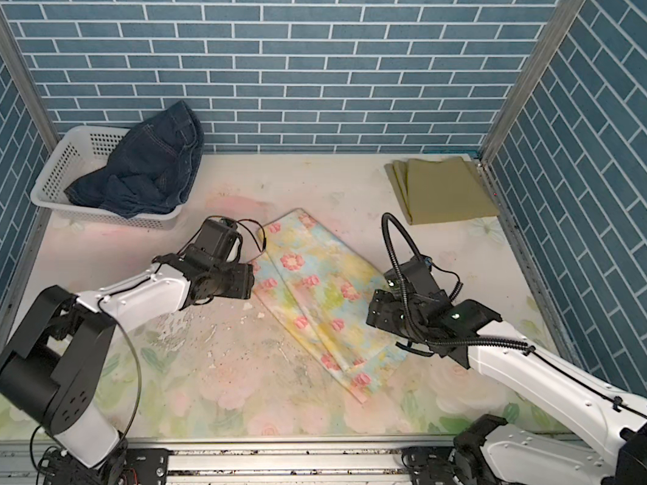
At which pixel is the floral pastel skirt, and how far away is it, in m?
(330, 291), 0.961 m
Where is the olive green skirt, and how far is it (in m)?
(452, 189), 1.132 m
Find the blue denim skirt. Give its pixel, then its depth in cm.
(156, 164), 116.5 cm
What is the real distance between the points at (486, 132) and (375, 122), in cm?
31.8
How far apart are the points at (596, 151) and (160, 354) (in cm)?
94.3
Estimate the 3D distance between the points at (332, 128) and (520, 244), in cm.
55.6
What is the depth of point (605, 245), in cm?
85.7
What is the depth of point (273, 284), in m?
0.979
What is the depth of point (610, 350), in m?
0.852
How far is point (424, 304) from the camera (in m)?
0.653
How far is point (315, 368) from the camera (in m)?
0.871
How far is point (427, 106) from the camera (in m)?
1.162
